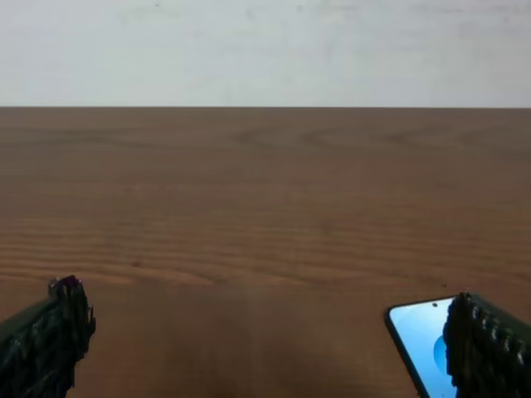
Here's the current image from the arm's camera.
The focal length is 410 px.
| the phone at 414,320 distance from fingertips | 22.3 cm. |
